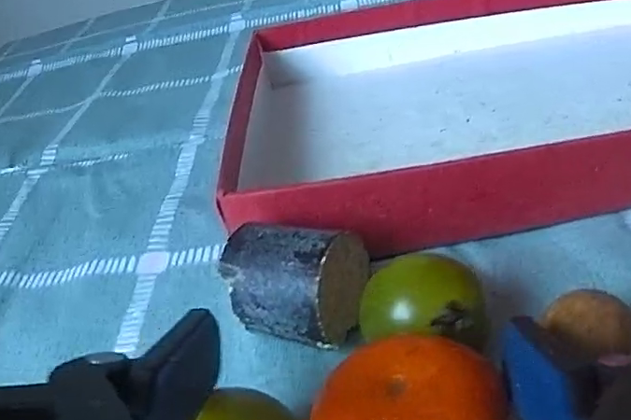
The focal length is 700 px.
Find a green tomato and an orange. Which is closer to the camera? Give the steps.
Green tomato: pixel (418, 294), depth ≈ 17.4 cm
Orange: pixel (412, 416), depth ≈ 13.6 cm
Comparison: 13.6 < 17.4
Closer to the camera: orange
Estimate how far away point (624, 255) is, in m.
0.217
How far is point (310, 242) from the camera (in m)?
0.195
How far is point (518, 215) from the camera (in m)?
0.232
